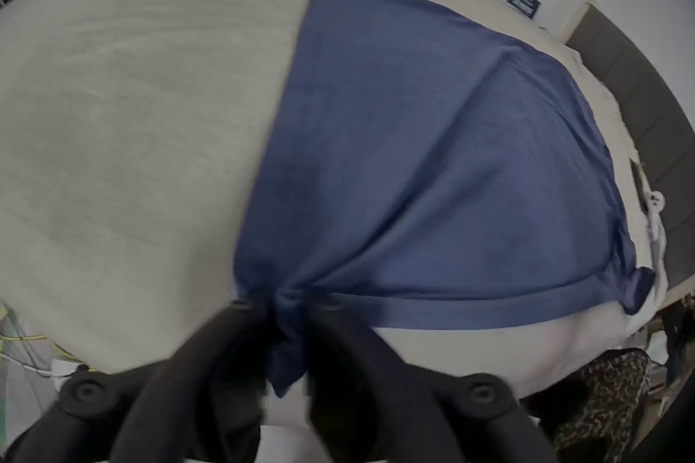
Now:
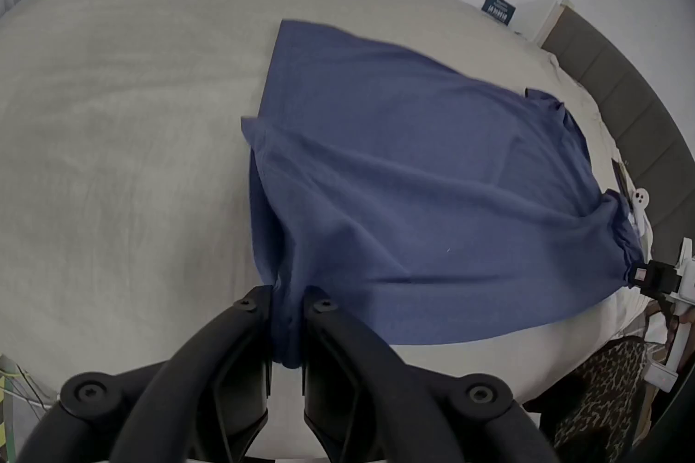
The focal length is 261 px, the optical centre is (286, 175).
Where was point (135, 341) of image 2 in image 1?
[129, 259]
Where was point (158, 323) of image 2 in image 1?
[157, 239]
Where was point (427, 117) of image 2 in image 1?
[448, 75]
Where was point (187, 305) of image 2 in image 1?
[191, 221]
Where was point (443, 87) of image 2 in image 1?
[465, 54]
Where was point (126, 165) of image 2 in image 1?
[146, 92]
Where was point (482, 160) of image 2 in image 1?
[503, 122]
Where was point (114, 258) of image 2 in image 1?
[122, 173]
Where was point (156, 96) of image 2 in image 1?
[181, 38]
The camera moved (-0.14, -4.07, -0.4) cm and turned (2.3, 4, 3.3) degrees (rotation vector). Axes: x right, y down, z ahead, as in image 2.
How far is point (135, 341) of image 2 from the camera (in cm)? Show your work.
In image 1: (129, 259)
Lens distortion: too large to triangulate
Depth by eye ~ 11.1 cm
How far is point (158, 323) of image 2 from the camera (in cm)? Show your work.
In image 1: (157, 239)
Lens distortion: too large to triangulate
Depth by eye ~ 11.9 cm
